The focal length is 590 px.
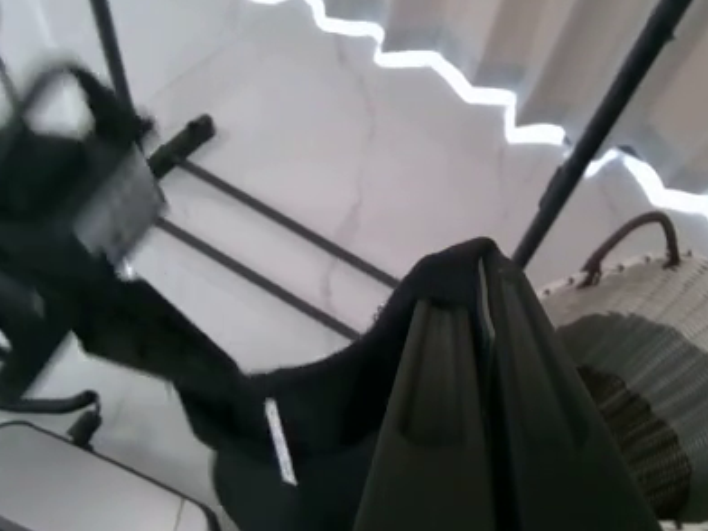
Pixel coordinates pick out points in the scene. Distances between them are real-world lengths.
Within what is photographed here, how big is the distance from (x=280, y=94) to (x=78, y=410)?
81.0cm

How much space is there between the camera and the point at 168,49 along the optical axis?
1.425 metres

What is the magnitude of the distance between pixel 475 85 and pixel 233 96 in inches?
22.67

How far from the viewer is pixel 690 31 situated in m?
1.081

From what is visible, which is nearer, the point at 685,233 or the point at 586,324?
the point at 586,324

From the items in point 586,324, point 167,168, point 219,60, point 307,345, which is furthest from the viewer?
point 219,60

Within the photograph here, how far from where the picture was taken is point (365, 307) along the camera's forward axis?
112.3 cm

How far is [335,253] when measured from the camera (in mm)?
1179

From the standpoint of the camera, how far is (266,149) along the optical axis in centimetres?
130.6

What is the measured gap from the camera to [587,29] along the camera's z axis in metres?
1.182

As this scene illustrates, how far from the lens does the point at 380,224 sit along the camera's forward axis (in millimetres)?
1236

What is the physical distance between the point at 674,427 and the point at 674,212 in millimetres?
634

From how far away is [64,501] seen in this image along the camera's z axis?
637 mm

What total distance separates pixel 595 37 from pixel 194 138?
86.9 centimetres

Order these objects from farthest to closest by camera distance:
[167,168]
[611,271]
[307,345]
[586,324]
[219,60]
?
[219,60], [167,168], [307,345], [586,324], [611,271]

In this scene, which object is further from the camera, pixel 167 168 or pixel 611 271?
pixel 167 168

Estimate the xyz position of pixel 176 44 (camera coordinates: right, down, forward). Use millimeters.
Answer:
(-411, -519, 1435)

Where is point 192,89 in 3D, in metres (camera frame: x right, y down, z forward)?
(-0.358, -0.396, 1.371)

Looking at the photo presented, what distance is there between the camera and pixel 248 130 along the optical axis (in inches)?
52.29

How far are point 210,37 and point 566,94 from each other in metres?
0.859

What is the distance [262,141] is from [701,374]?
97.8 cm

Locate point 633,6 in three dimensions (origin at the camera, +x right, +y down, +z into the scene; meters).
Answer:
(0.554, -0.516, 1.108)

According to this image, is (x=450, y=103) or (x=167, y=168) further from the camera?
(x=450, y=103)
